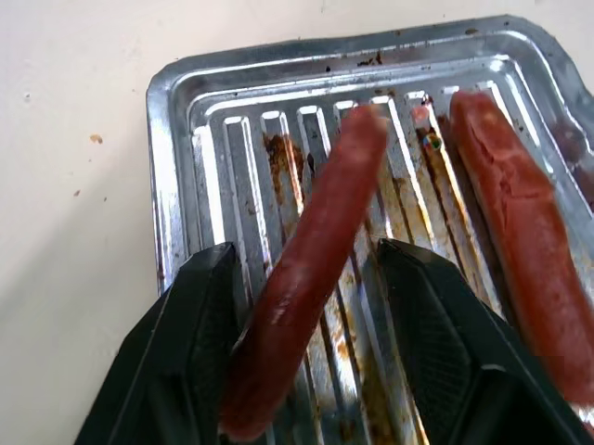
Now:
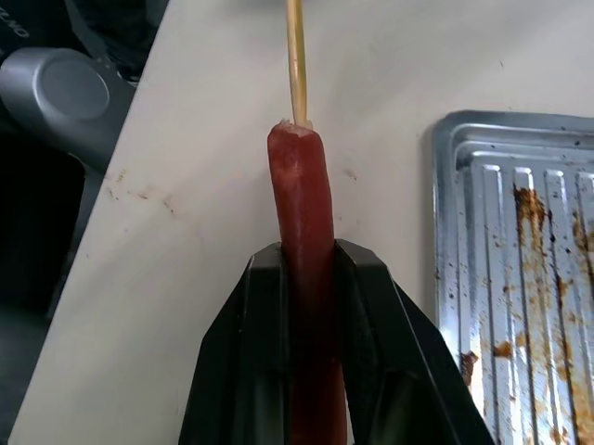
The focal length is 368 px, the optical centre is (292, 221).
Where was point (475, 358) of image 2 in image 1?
hidden
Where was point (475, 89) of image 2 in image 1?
[220, 33]
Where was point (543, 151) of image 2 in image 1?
[295, 88]
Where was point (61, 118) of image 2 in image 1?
out of view
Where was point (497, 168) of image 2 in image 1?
[244, 119]
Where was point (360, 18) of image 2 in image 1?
out of view
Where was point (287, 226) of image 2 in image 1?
moved
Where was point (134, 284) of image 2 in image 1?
out of view
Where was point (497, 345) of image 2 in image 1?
hidden
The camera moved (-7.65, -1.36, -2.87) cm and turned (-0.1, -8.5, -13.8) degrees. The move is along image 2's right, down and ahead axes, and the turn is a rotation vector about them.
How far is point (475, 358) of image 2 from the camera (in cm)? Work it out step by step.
In image 1: hidden, so can't triangulate
Depth by eye ≈ 13.1 cm
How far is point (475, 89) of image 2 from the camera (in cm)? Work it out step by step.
In image 1: (220, 33)
Lens distortion: small
With the camera's turn undone = (220, 33) rotated by (0.1, 8.5, 13.8) degrees = (321, 29)
Disparity in x = 321 - 475 = -154 px
Pixels from centre = 321 - 292 = 29 px
Depth = (focal length · move right - pixels from centre · move ahead) / disparity = (368 · (-7.65) - 29 · (-2.87)) / (-154) = (-2815.2 - (-83.23)) / (-154) = -2731.97 / (-154) = 17.7 cm
